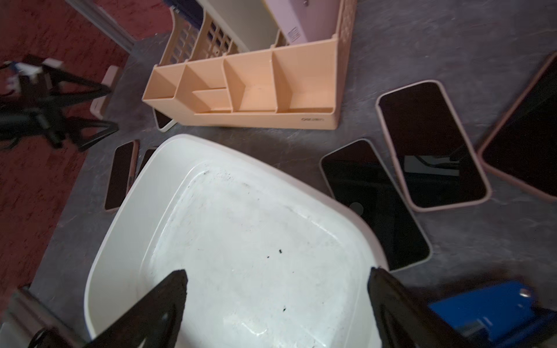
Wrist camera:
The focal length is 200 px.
Work out how much farther point (x=245, y=56) lies from the camera than point (x=388, y=183) does.
Options: 36 mm | 23 mm
Answer: 36 mm
How far does point (x=425, y=254) sit from point (x=112, y=302)?
Options: 854 mm | 431 mm | 1692 mm
Answer: 431 mm
How much distance separates the camera from point (x=362, y=114)?
Options: 1260 mm | 135 mm | 598 mm | 284 mm
Answer: 284 mm
In terms of distance from the camera, by what margin does point (x=54, y=72) exceed point (x=425, y=254)?
Options: 36 mm | 56 mm | 85 mm
Answer: 85 mm
Given point (x=88, y=174) and point (x=112, y=302), return the one closer to the camera.
Options: point (x=112, y=302) | point (x=88, y=174)
Answer: point (x=112, y=302)
